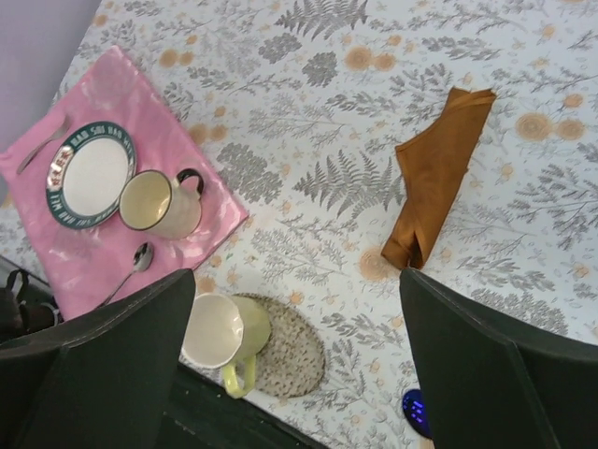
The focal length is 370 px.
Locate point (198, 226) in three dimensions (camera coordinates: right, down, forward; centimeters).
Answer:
(-15.5, -0.3, 56.5)

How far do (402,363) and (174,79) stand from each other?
1.970 feet

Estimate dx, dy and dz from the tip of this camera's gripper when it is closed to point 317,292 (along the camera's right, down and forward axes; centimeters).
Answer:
(2.6, 6.7, 35.2)

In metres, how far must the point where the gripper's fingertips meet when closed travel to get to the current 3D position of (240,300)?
0.30

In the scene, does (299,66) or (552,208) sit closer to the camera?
(552,208)

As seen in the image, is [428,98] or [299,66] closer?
[428,98]

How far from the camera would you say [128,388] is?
93mm

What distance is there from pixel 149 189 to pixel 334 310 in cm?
31.6

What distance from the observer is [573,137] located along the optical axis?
1.464ft

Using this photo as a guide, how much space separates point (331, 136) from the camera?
544 millimetres

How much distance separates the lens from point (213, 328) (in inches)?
17.04

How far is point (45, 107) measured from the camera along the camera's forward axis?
769 millimetres

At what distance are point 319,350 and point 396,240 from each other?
0.17 m

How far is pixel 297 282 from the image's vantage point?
512 mm

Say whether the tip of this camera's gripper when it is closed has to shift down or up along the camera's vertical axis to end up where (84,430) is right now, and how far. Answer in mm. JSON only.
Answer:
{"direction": "down", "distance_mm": 23}

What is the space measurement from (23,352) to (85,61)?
86.5 cm

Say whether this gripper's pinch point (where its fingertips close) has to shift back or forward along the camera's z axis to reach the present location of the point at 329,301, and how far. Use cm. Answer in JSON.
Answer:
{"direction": "forward", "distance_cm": 34.4}

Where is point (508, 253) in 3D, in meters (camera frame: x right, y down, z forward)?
(0.253, 0.031, 0.441)

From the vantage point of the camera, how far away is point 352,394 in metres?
0.46

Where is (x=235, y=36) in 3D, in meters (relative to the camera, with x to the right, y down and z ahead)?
(-0.111, -0.336, 0.640)

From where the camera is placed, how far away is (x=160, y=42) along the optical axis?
0.69m

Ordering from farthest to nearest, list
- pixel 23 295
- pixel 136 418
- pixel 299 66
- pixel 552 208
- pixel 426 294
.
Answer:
pixel 23 295 > pixel 299 66 > pixel 552 208 > pixel 426 294 > pixel 136 418

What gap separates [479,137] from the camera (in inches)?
18.90

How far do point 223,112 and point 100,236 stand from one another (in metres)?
0.30

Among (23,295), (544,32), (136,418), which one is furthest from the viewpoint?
(23,295)

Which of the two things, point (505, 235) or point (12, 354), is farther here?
point (505, 235)

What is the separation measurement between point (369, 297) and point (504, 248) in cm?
17.5
